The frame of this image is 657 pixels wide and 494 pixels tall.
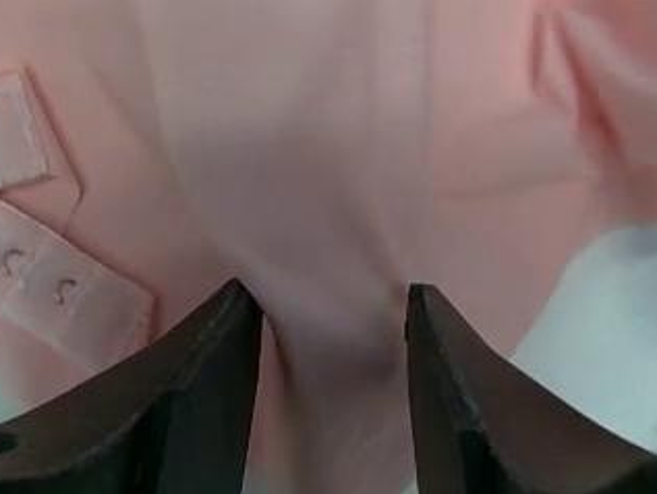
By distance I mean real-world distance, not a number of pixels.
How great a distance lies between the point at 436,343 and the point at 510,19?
0.365 feet

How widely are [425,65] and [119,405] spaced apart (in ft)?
0.39

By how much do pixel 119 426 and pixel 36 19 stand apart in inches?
3.98

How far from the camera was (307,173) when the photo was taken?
17.3cm

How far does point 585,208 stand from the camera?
21.3cm

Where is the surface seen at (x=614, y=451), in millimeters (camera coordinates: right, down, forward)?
(26, 19, 75)

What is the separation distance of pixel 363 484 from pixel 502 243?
66mm

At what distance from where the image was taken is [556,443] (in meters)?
0.08

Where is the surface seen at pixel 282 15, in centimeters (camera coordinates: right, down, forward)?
(-0.9, -4.9, 16.9)

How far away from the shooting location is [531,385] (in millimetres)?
96

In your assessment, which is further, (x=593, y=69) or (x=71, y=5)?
(x=593, y=69)

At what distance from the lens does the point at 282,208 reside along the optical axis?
0.17 meters

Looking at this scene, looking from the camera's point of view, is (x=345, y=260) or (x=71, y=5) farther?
(x=345, y=260)

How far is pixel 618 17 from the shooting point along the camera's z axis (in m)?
0.20

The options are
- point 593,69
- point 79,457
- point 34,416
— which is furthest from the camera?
point 593,69

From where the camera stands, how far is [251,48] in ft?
0.55

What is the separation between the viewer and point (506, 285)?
0.20 metres

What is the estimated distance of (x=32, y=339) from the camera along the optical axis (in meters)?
0.16

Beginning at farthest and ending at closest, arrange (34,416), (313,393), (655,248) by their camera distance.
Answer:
(655,248), (313,393), (34,416)

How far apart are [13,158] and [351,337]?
0.08m

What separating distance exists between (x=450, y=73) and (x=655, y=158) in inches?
2.47

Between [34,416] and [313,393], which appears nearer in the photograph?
[34,416]

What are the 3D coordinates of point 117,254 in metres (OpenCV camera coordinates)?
(-0.041, 0.001, 0.161)
